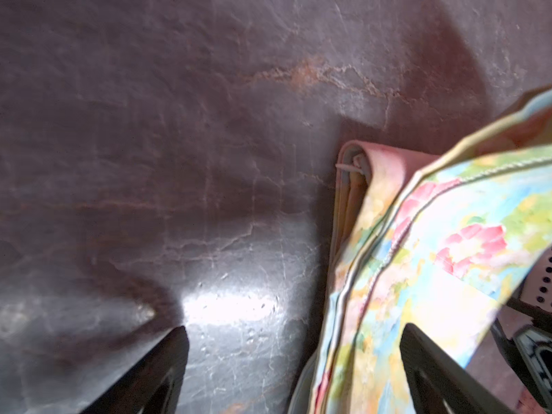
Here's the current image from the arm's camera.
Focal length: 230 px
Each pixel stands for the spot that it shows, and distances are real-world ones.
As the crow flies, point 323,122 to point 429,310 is 144 mm.
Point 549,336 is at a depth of 155 mm.
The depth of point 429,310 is 158 mm.
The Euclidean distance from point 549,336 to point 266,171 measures 233 mm.
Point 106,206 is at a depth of 88 mm.
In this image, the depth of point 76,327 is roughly 92 mm.
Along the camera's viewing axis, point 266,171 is 112 mm out.
